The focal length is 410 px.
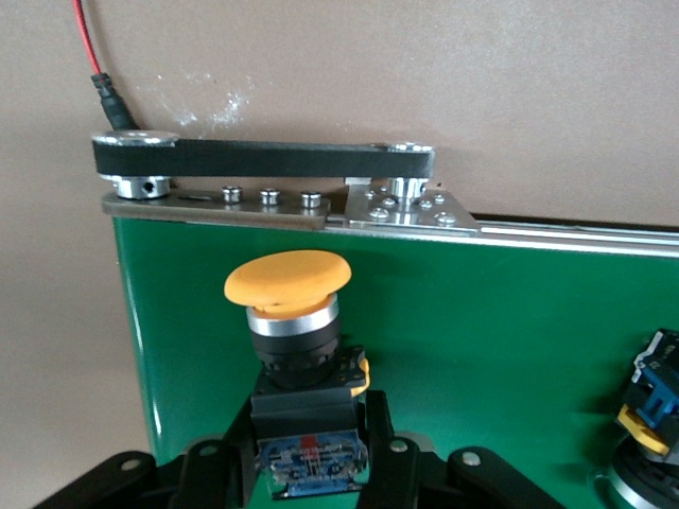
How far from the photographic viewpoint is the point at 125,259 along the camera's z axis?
15.4 centimetres

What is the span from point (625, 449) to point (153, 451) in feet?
0.69

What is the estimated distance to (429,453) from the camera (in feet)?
0.40

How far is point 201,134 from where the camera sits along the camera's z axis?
200 millimetres

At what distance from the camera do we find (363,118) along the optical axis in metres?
0.20

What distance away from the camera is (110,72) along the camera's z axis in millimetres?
190

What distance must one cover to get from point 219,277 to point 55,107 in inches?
5.11

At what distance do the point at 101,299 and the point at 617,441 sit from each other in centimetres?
27.2

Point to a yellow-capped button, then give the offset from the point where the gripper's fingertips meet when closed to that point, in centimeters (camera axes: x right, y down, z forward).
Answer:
[289, 282], offset (-0.6, -5.5, -3.6)

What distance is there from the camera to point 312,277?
0.427ft

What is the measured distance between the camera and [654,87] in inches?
7.31

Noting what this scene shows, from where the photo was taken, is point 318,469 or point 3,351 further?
point 3,351

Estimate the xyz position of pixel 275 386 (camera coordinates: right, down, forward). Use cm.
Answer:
(-2.2, 4.2, 13.6)

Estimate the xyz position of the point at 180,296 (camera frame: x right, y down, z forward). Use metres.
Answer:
(-0.062, 0.014, 0.158)

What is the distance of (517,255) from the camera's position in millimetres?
146

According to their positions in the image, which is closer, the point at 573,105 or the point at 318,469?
the point at 318,469

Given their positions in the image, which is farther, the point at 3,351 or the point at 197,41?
the point at 3,351

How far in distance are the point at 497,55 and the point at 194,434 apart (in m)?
0.22
